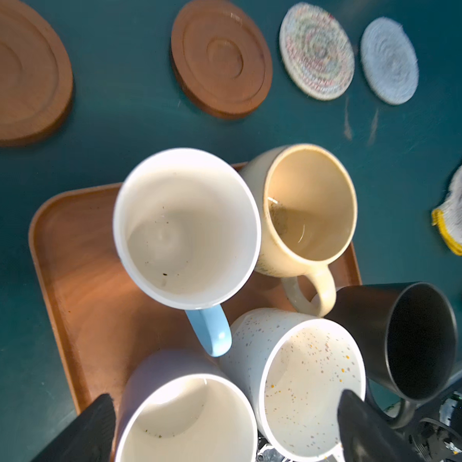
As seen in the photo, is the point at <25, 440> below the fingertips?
Yep.
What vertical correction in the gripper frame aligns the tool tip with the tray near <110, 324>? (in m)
It's 0.060 m down.
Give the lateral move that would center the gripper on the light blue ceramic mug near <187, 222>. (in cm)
Just about 3.0 cm left.
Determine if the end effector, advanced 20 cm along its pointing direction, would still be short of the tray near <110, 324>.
nope
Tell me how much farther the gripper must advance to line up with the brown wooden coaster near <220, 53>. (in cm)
Still 25.4 cm.
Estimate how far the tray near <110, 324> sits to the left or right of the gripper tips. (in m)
0.094 m left, more or less.
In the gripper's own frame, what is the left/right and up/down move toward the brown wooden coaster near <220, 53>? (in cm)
It's 0.1 cm left and 13.7 cm up.
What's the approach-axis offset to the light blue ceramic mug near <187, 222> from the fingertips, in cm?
15.2 cm more.
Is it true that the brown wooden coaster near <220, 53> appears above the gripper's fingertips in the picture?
Yep.
